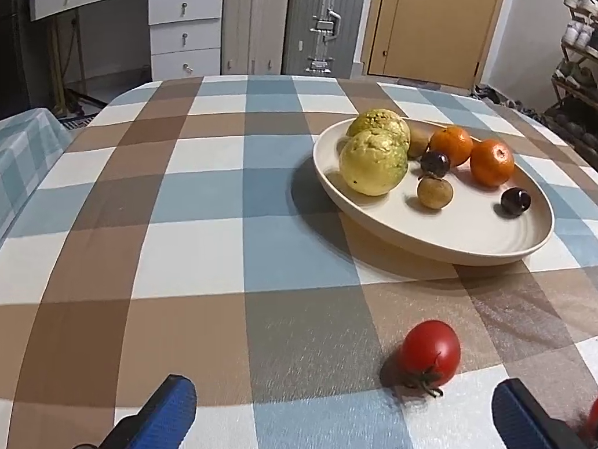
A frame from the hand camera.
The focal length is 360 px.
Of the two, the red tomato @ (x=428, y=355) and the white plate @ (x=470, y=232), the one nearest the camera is the red tomato.
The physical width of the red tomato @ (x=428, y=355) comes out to 2.8 centimeters.
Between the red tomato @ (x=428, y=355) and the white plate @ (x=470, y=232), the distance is 13.5 centimeters.
